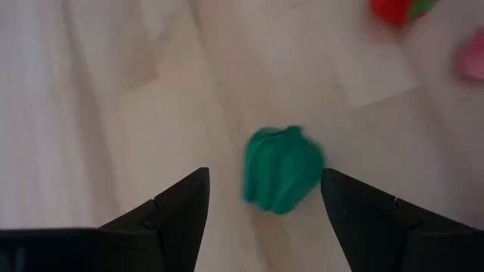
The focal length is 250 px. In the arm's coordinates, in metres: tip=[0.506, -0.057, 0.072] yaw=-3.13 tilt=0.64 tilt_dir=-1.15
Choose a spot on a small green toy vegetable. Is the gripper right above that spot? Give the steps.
Small green toy vegetable: at (281, 168)
Going straight down, the gripper lands at: (277, 183)
Offset right in the picture: about 0.002 m
Offset up in the picture: about 0.009 m
Picture right, in the arm's axes = (cos(yaw), sin(yaw)) = (cos(-3.13), sin(-3.13)) = (-1.000, -0.012)
Picture up, in the arm's axes = (-sin(yaw), cos(yaw)) = (0.012, -1.000)
Move = offset right * picture right + offset up * picture up = 0.002 * (-1.000, -0.012) + 0.009 * (0.012, -1.000) = (-0.002, -0.009) m
Goal = tip + move = (0.506, -0.057) + (-0.002, -0.009) = (0.504, -0.066) m
Length of the move = sqrt((-0.002)^2 + (-0.009)^2) = 0.009 m
Lined up (within 0.02 m)? 0.009 < 0.02, so yes
